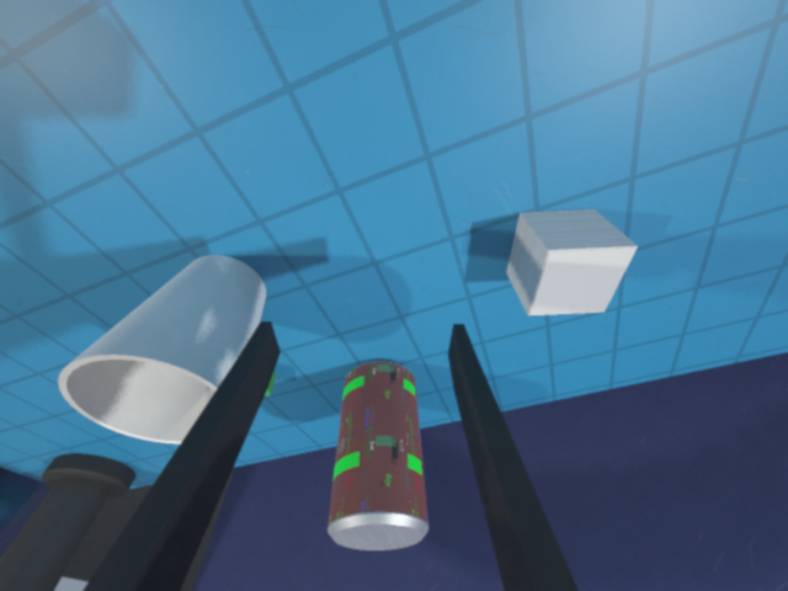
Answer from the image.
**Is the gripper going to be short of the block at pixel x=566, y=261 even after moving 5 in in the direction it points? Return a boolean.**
false

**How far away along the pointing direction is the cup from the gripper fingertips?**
0.6 in

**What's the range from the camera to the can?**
8.4 in

